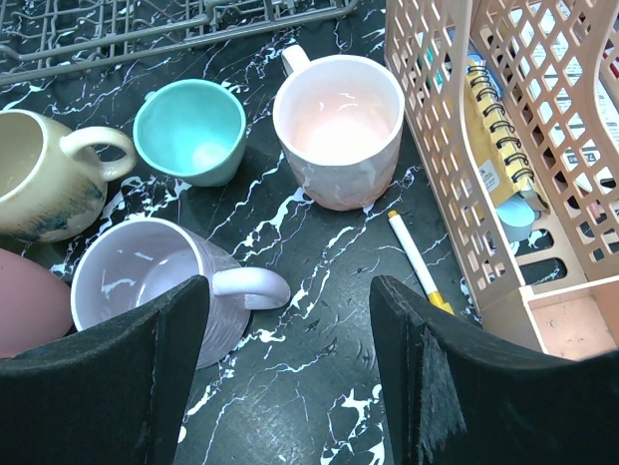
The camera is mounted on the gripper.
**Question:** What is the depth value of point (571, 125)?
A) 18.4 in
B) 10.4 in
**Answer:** B

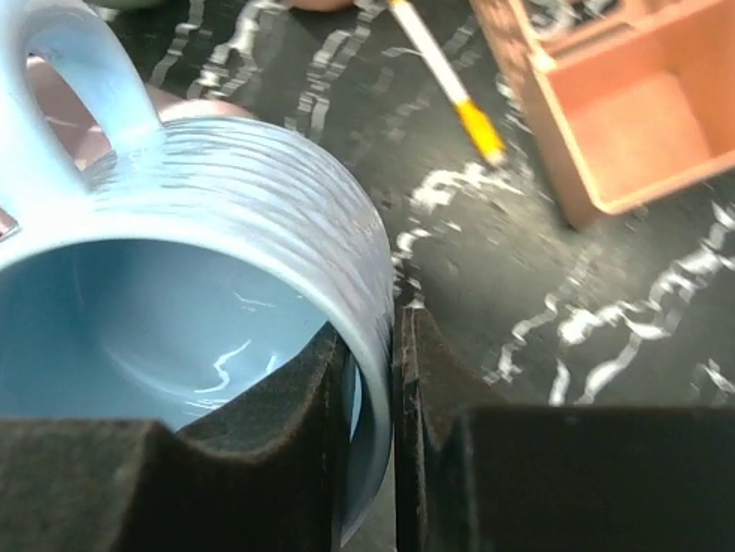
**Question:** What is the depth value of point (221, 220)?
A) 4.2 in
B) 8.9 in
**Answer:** A

